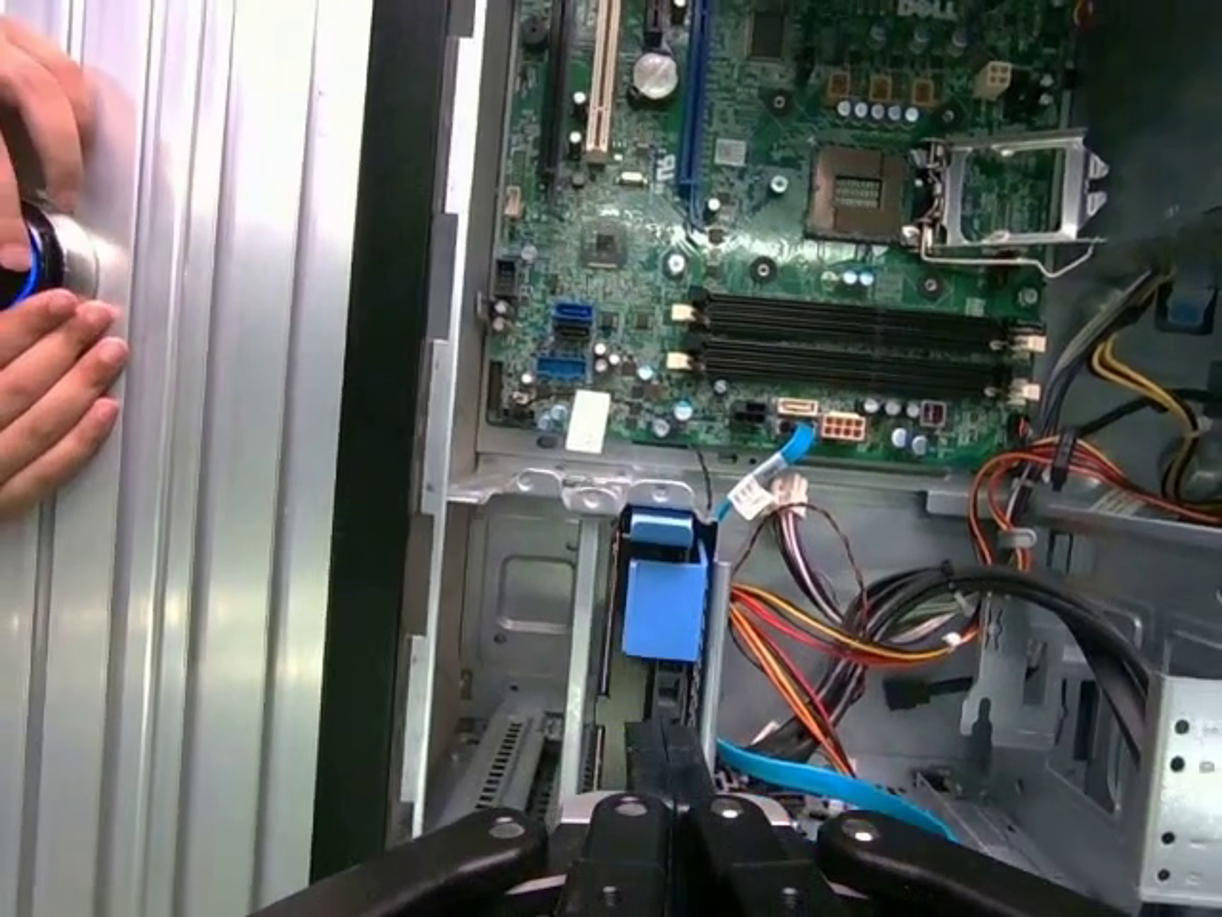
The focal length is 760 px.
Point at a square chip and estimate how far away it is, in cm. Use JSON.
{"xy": [854, 182], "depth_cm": 33.4}
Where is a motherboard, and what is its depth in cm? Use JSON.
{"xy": [728, 247], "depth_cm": 33.7}
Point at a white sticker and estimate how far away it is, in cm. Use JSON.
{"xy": [592, 405], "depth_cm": 28.4}
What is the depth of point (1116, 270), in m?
0.328
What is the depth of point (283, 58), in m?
0.355
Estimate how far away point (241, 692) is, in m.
0.368
